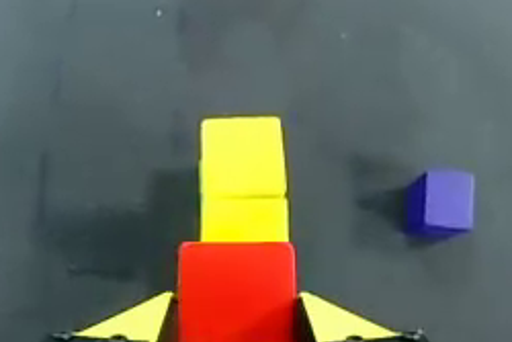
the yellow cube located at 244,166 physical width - 3.0 centimeters
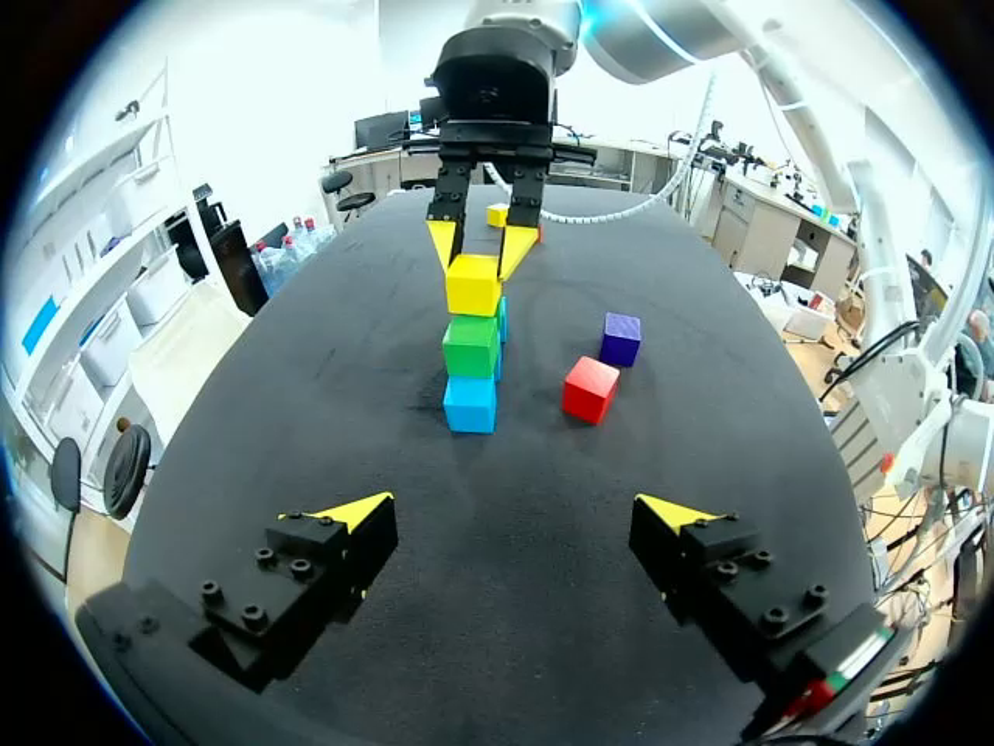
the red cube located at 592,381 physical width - 3.3 centimeters
